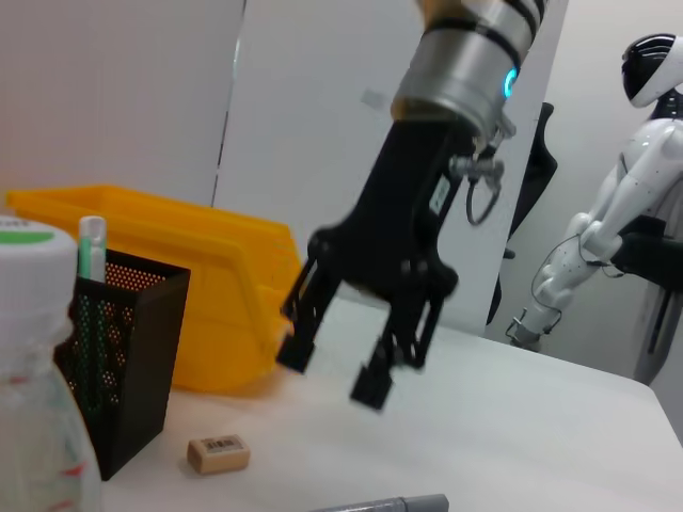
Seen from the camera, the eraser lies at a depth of 39 centimeters.
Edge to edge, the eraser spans 2 centimeters.
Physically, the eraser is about 4 centimeters in length.
